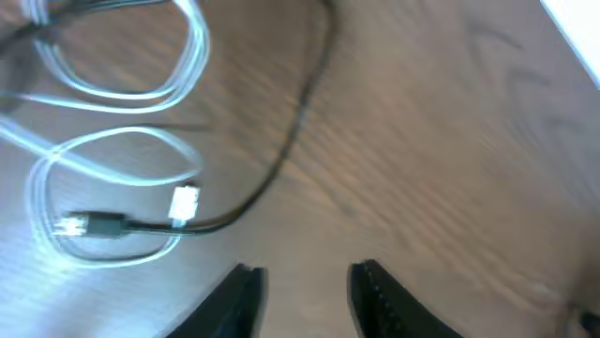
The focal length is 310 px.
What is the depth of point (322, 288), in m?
0.308
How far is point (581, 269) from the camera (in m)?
0.507
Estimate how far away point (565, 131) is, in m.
0.433
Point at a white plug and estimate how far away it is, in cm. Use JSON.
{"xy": [186, 206], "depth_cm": 24.4}
